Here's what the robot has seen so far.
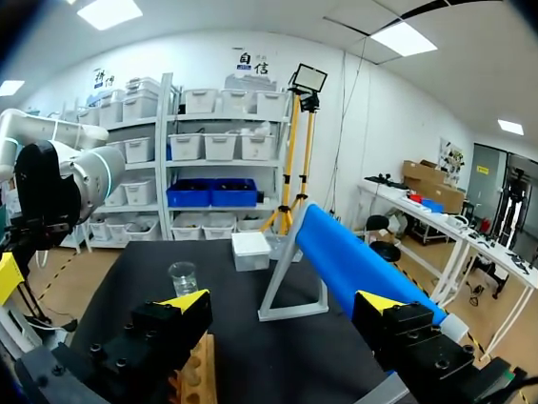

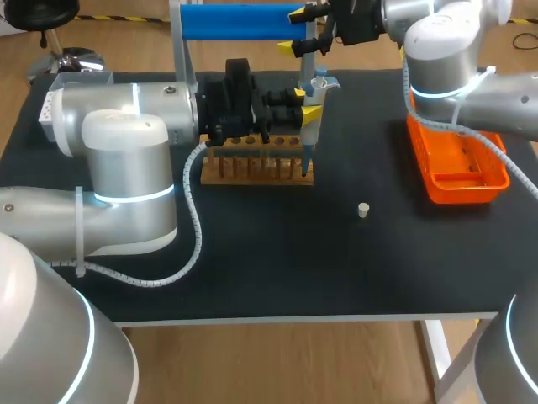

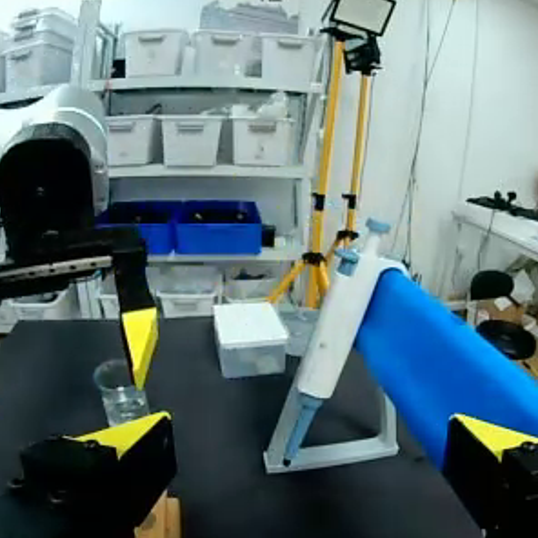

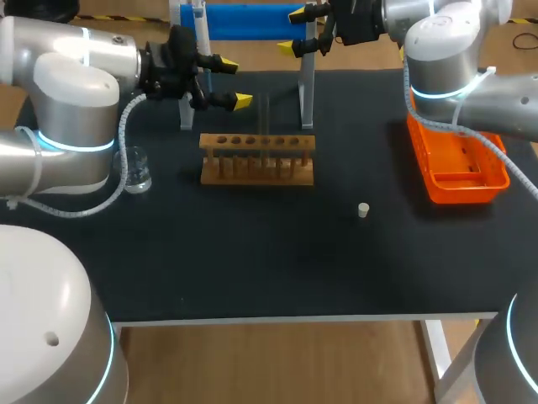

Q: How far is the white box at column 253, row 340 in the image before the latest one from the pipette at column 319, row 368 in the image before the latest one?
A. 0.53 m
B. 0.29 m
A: B
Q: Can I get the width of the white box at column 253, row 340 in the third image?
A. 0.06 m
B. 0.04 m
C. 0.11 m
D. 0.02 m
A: C
